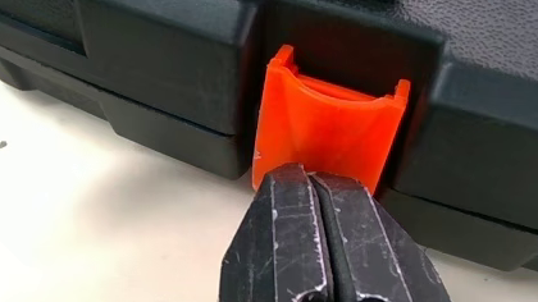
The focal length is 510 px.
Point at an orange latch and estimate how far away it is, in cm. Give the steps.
Location: (322, 126)
Edge pixels: (260, 113), (388, 151)
Apparent size = √((388 − 260)² + (151 − 113)²) = 134 px
Actual size ≈ 2.7 cm
Depth = focal length × actual size / apparent size = 510 × 2.7 / 134 = 10.3 cm
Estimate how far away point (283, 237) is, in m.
0.069
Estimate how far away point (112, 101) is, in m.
0.128
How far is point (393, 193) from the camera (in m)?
0.108
